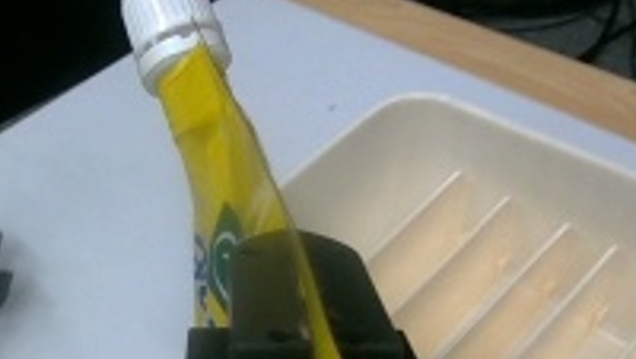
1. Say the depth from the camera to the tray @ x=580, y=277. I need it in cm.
31.7 centimeters
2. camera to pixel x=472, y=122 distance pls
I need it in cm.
33.3 centimeters
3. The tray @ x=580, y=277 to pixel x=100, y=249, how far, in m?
0.268 meters
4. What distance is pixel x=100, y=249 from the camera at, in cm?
41.7 centimeters
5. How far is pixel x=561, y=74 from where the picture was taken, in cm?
52.0 centimeters
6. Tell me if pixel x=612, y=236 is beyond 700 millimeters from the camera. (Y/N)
N
